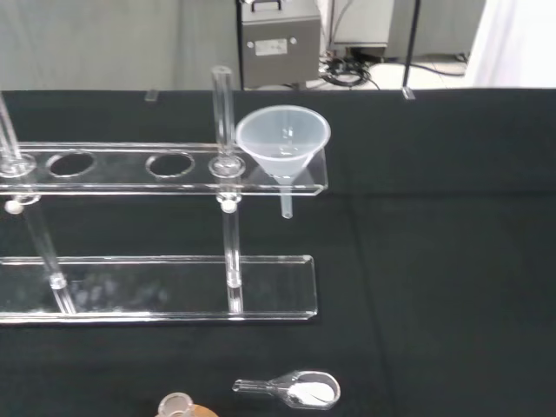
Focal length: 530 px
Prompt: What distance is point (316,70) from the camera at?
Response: 2.080 meters

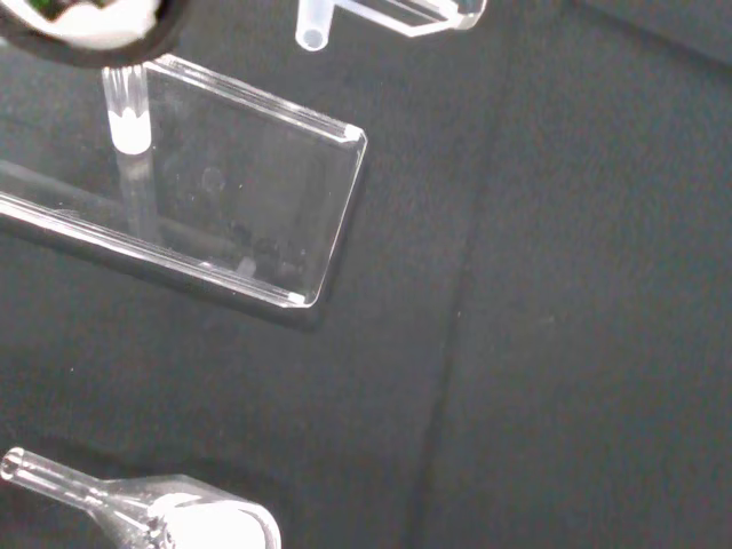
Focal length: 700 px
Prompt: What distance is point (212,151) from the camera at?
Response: 0.323 meters

